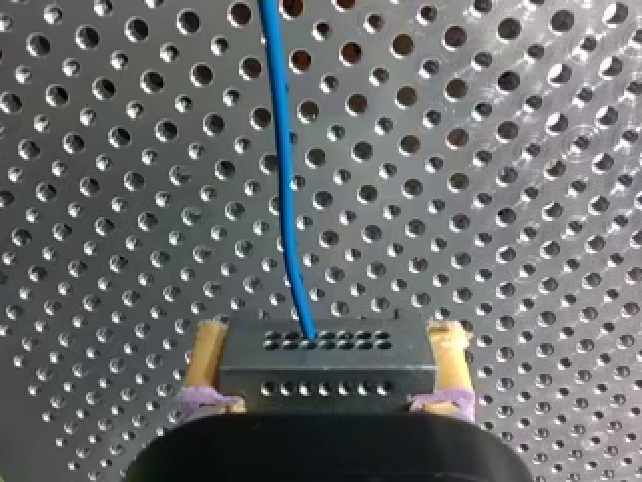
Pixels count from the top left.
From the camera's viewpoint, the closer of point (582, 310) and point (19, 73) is point (19, 73).
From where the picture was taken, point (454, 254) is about 0.280 m away.
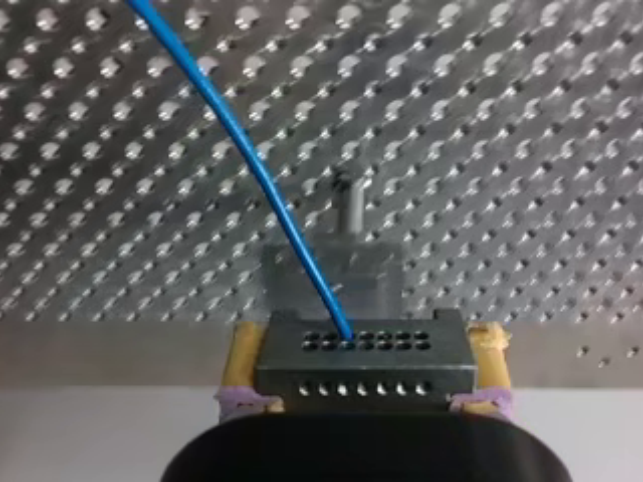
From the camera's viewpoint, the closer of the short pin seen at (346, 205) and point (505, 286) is the short pin seen at (346, 205).
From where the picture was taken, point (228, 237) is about 0.315 m away.
